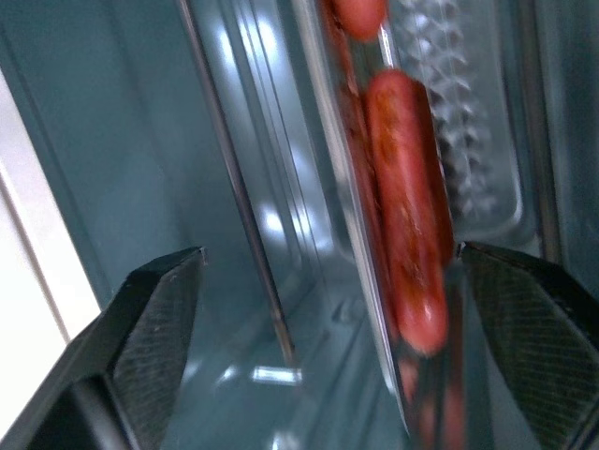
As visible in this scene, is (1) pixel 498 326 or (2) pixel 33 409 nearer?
(2) pixel 33 409

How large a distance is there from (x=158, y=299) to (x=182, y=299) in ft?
0.04

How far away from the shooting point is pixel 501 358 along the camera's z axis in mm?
82

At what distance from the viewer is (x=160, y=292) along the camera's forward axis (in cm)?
7.1

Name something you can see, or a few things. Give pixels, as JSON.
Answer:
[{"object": "sausage tray", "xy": [469, 141]}]

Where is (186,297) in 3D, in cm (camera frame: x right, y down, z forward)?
(-2.5, 1.6, 8.4)

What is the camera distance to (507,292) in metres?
0.08

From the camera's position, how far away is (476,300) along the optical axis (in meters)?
0.09

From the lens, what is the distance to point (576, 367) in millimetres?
61

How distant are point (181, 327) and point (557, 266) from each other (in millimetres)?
80

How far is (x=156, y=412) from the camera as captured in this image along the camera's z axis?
7.0cm

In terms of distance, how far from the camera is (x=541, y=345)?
67mm

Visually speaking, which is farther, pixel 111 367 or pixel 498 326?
pixel 498 326

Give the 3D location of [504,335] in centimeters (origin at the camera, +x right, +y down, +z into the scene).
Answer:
(4.6, 2.4, 8.0)

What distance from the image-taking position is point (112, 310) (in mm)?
66

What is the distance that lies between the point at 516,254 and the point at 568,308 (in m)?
0.02

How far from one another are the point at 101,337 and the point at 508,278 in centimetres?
8.0
